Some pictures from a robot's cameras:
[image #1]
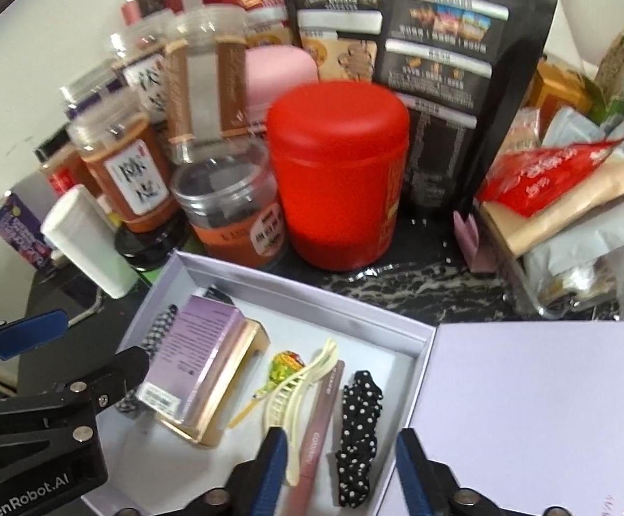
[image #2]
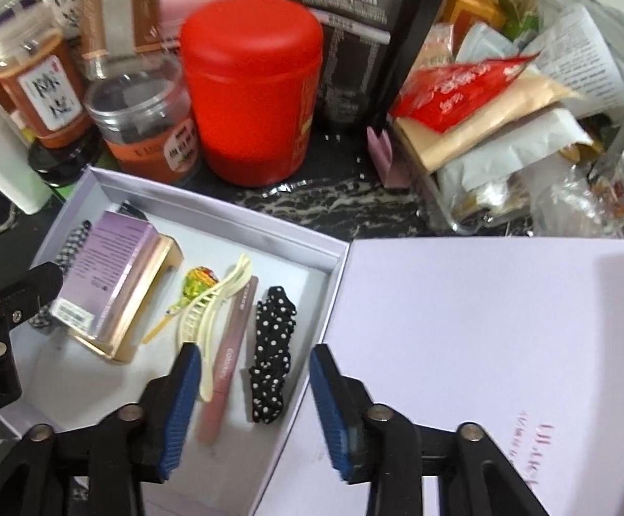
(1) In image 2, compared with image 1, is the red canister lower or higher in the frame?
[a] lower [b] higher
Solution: [b] higher
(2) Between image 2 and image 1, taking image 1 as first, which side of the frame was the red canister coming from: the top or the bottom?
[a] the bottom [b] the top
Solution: [a] the bottom
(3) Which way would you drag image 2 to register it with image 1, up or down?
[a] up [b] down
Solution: [b] down
